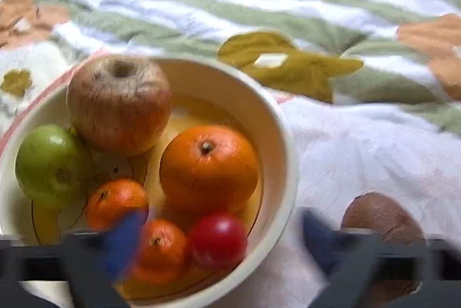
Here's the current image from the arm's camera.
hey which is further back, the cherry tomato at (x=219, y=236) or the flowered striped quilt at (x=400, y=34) flowered striped quilt
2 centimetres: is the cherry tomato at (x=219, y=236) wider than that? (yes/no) yes
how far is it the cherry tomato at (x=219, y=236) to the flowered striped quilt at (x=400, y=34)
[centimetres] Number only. 63.4
